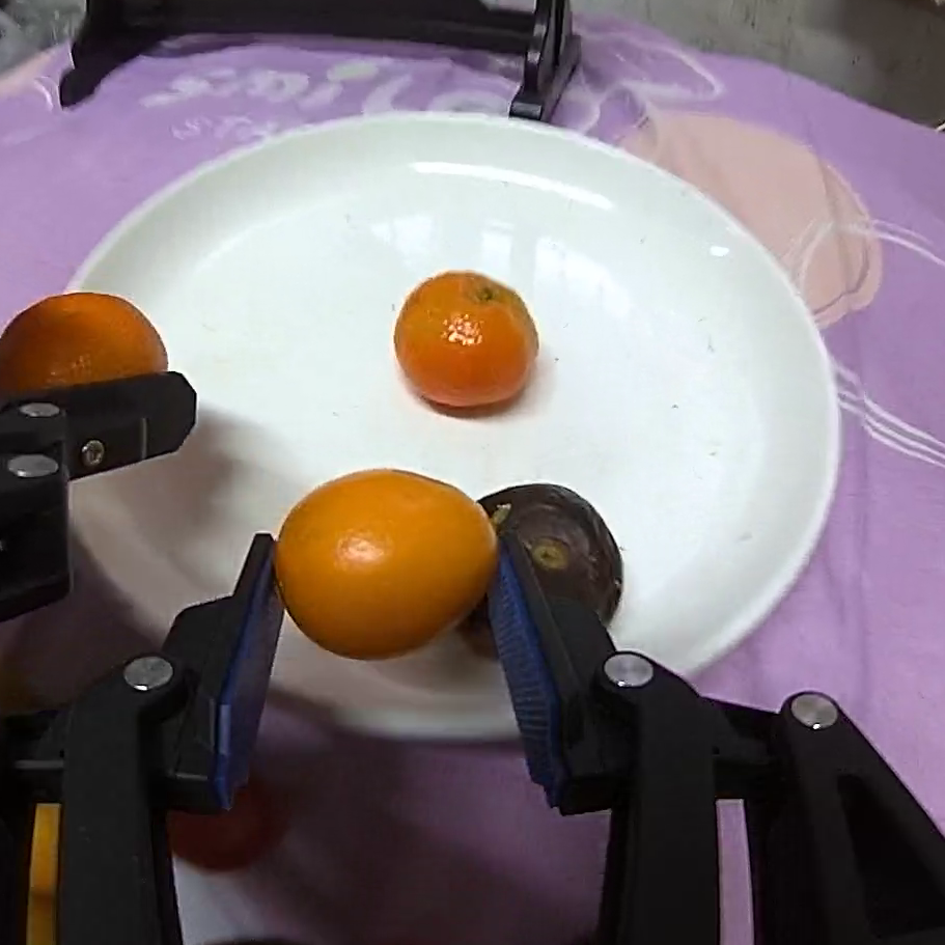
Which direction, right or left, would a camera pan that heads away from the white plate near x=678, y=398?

left

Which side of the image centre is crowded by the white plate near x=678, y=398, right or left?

right

